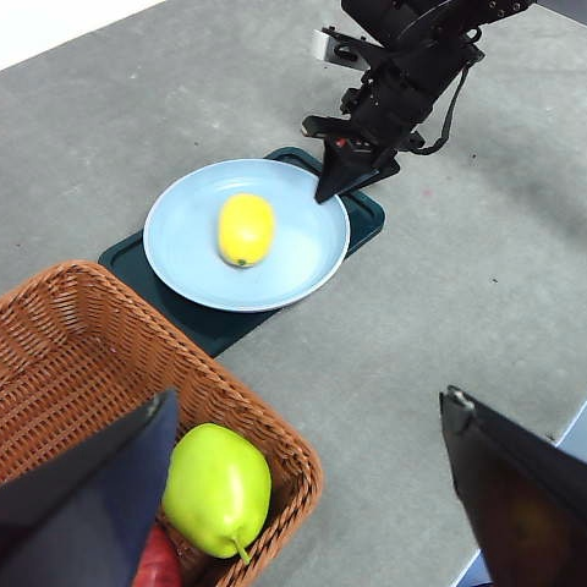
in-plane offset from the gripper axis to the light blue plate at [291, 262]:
2.1 cm to the left / 9.4 cm down.
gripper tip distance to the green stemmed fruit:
24.6 cm.
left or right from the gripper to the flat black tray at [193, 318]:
Left.
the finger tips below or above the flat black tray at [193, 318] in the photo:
Below.
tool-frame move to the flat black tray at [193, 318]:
11.0 cm to the left / 13.1 cm down / 37.0 cm forward.
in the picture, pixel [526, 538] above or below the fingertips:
Below.
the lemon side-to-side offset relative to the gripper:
6.4 cm to the left.
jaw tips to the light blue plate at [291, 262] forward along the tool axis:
42.8 cm.
